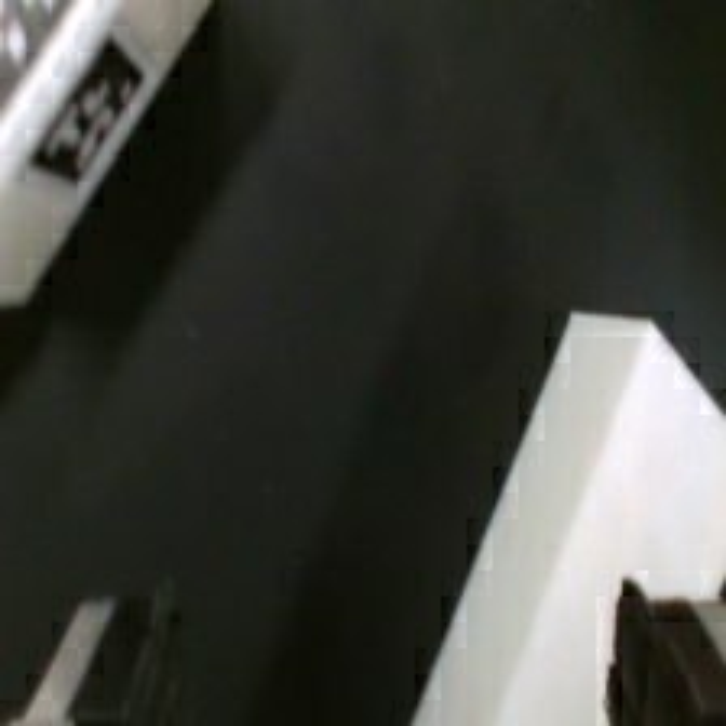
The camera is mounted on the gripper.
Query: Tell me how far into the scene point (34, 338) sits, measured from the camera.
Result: 4.6 in
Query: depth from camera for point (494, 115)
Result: 4.8 in
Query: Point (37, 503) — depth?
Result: 4.7 in
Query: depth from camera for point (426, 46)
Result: 4.7 in
